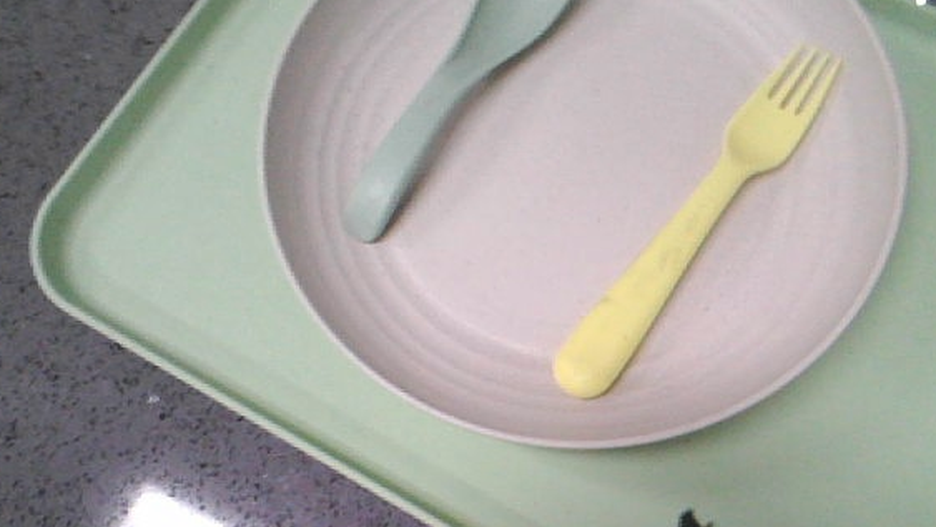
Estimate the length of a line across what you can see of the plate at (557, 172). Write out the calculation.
Real span ≈ 21.0 cm
Edge pixels: (271, 221), (896, 221)
Apparent span = 896 - 271 = 625 px
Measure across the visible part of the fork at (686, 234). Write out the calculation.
Real span ≈ 16.4 cm
Edge pixels: (568, 393), (824, 51)
Apparent span = √((824 - 568)² + (393 - 51)²) = 427 px
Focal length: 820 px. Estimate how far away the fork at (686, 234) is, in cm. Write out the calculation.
Distance = focal length × real span / apparent span = 820 × 16.4 / 427 = 31.5 cm
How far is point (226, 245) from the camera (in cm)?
31.3
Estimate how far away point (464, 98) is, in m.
0.316
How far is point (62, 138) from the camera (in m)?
0.329
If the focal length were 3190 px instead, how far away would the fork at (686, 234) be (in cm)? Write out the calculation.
Distance = focal length × real span / apparent span = 3190 × 16.4 / 427 = 122.5 cm
